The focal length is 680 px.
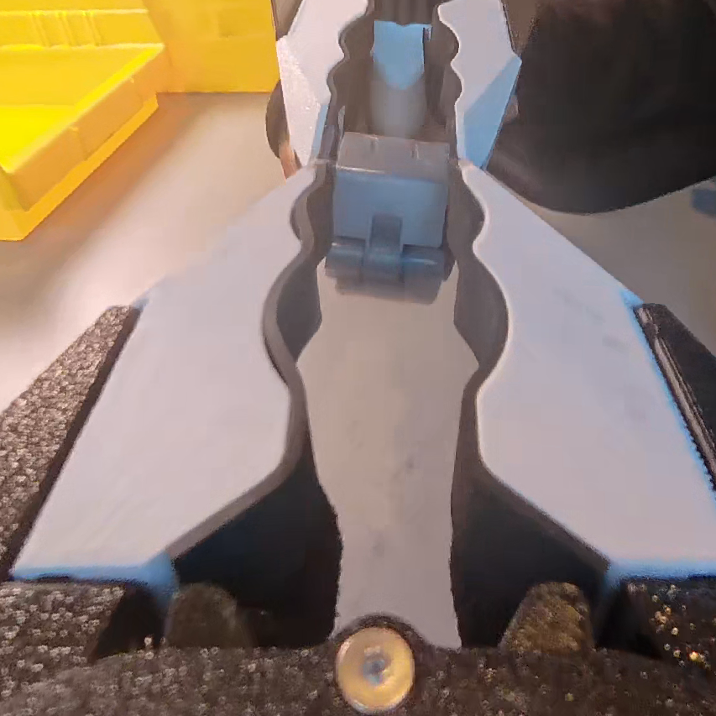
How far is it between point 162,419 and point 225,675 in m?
0.032

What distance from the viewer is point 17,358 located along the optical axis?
0.340 metres

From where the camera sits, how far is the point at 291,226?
112 millimetres

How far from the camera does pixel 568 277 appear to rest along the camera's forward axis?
99mm

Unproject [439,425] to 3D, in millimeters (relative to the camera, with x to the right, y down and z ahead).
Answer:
(34, 24, 283)

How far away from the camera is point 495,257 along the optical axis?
10.4 centimetres

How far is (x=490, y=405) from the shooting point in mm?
81

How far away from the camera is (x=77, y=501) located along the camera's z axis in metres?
0.074

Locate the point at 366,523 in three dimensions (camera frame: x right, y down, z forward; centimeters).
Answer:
(0.4, 5.5, 25.7)

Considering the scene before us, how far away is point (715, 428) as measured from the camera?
0.254 ft

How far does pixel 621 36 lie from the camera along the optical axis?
0.357 meters

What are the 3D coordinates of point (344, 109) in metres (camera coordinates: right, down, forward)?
(-0.004, -0.086, 0.218)

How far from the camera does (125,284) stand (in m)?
0.372
